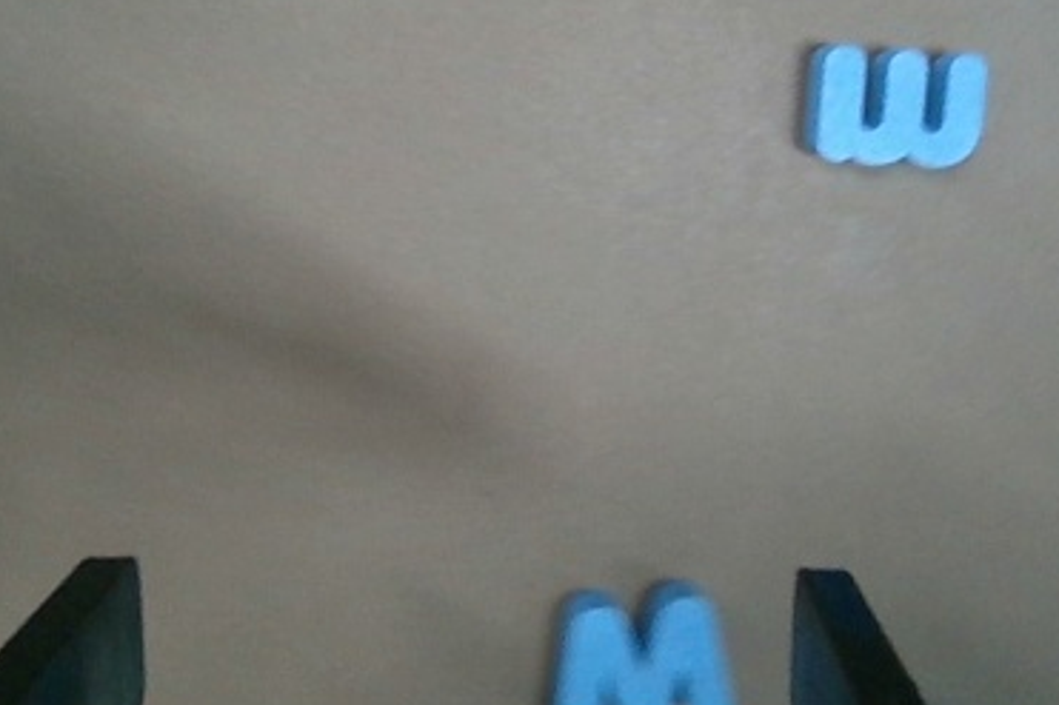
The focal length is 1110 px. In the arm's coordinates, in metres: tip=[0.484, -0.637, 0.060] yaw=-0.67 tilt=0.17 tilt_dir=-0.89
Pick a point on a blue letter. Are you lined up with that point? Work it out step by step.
Blue letter: at (666, 669)
Going straight down, the gripper lands at: (435, 460)
Gap right in the image ≈ 0.048 m
Gap up in the image ≈ -0.050 m
Image right, in the arm's axes = (cos(yaw), sin(yaw)) = (cos(-0.67), sin(-0.67)) = (0.784, -0.621)
Image up, in the arm's axes = (-sin(yaw), cos(yaw)) = (0.621, 0.784)
Move = gap right × image right + gap up × image up = 0.048 × (0.784, -0.621) + (-0.050) × (0.621, 0.784) = (0.007, -0.069) m
New position = tip + move = (0.484, -0.637) + (0.007, -0.069) = (0.491, -0.706) m
Distance to move = √(0.007² + (-0.069)²) = 0.069 m
Lined up (within 0.02 m)? 0.069 ≥ 0.02, so no
